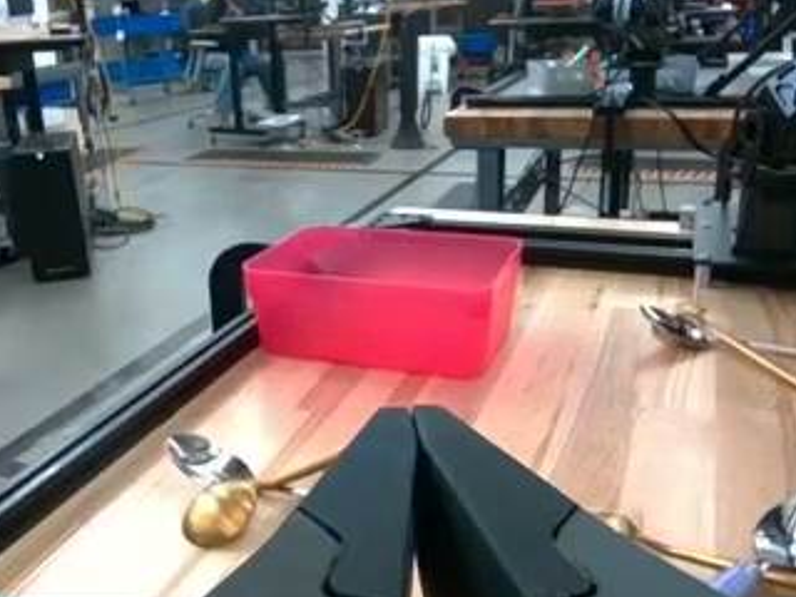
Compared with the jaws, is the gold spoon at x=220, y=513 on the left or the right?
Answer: That's left.
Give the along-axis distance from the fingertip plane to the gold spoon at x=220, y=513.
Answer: Roughly 0.246 metres.
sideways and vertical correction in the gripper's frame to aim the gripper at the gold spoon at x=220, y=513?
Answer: Move the gripper 0.073 metres to the left and 0.179 metres down.
